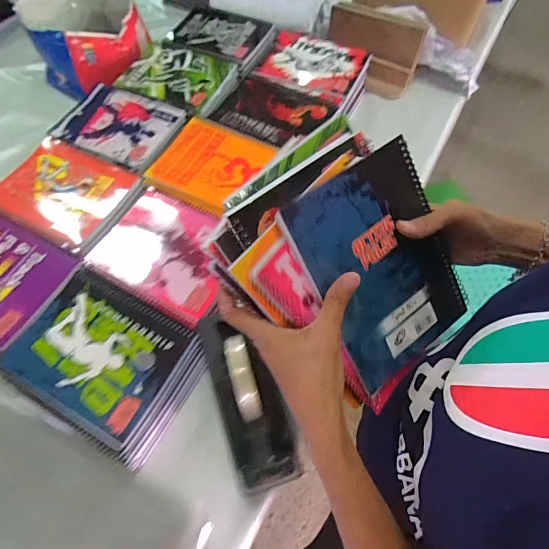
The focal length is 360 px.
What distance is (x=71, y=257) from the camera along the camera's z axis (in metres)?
0.494

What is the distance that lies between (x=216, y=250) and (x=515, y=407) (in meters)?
0.226

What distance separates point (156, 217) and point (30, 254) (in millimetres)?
173

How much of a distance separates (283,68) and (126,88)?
0.929ft

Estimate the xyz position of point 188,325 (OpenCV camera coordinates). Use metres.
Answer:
(-0.107, 0.063, 0.452)

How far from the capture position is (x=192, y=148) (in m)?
0.576

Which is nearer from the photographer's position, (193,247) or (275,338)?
(275,338)

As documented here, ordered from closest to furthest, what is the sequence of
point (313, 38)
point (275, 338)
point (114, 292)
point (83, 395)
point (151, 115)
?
point (275, 338) → point (83, 395) → point (114, 292) → point (151, 115) → point (313, 38)

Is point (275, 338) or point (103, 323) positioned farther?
point (103, 323)

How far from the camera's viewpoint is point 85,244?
50.3cm

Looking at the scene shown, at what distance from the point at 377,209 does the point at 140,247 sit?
326 millimetres

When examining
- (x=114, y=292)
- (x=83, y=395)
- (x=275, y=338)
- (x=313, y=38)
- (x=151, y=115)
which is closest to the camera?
(x=275, y=338)

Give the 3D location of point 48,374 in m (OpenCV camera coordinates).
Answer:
(-0.261, 0.116, 0.423)

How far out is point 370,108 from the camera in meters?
0.741

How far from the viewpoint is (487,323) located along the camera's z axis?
0.276 meters

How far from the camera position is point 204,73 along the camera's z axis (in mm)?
657

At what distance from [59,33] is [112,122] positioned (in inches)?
7.66

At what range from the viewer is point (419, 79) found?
736 millimetres

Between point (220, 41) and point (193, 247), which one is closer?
point (193, 247)

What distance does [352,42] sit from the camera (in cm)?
69.0

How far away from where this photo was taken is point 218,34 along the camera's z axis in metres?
0.710

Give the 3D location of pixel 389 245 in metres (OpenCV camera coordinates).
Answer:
(0.102, -0.026, 0.323)

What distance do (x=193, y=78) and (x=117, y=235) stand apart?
1.118ft
